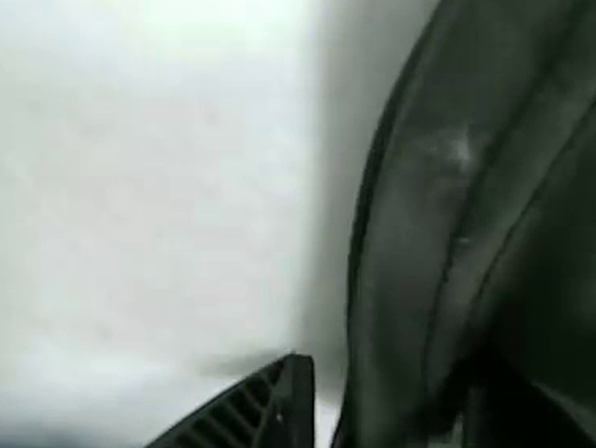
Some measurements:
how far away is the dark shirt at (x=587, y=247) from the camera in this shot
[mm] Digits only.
116
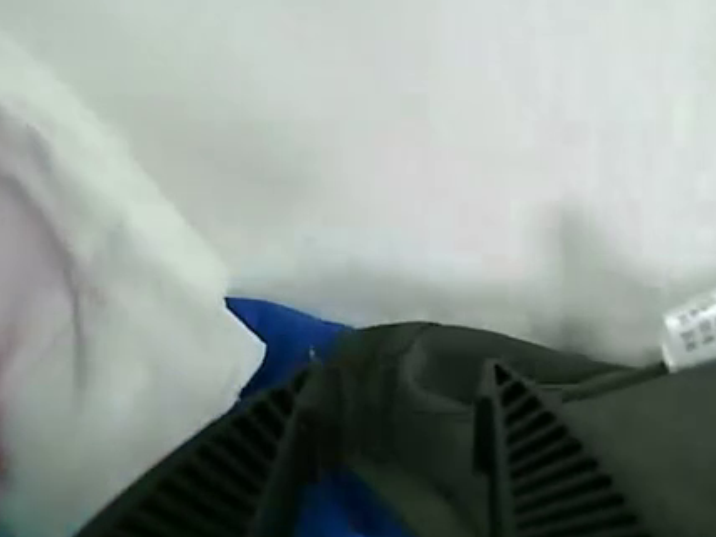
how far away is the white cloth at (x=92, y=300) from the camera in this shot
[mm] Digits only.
173
